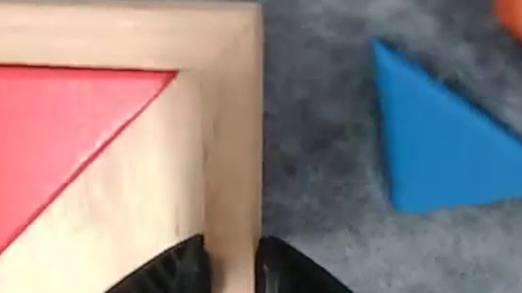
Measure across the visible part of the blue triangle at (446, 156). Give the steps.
Actual size ≈ 2.4 cm
Edge pixels: (409, 211), (481, 108)
Apparent size = √((481 - 409)² + (211 - 108)²) = 126 px
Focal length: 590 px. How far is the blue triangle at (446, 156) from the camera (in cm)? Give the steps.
Distance = focal length × actual size / apparent size = 590 × 2.4 / 126 = 11.2 cm
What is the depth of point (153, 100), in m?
0.12
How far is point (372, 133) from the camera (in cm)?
11.8
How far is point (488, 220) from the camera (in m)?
0.12
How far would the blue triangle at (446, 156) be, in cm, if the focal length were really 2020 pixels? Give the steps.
Distance = focal length × actual size / apparent size = 2020 × 2.4 / 126 = 38.5 cm
